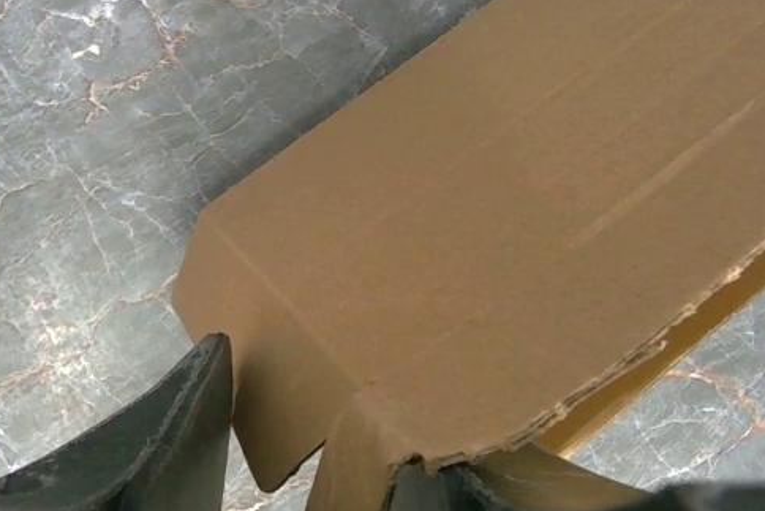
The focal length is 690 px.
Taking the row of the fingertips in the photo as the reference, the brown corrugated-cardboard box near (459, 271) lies above it.
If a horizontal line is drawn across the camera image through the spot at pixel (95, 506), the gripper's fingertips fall above it.
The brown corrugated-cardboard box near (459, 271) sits 0.044 m from the gripper's fingertips.
